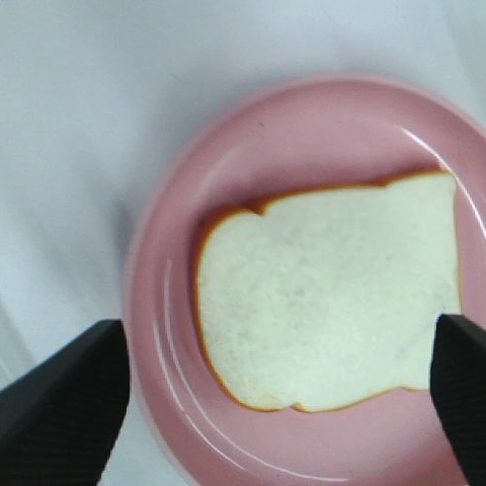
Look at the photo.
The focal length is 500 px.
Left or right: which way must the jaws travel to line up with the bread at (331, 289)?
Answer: right
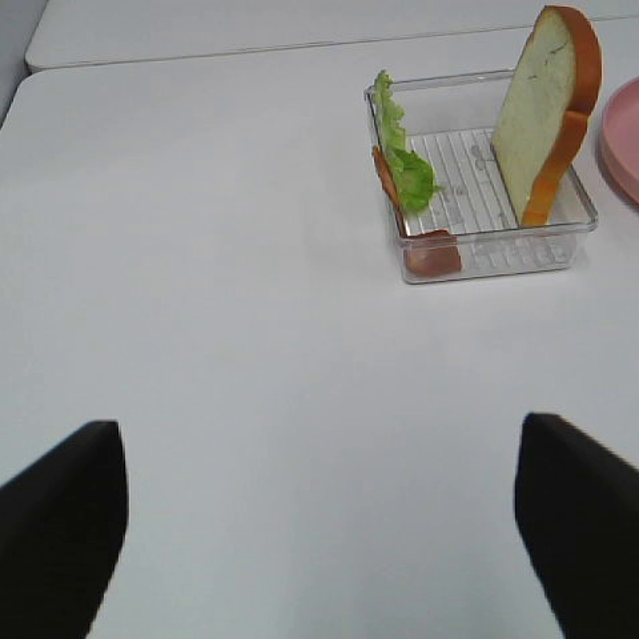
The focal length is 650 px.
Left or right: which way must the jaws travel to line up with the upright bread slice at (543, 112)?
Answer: right
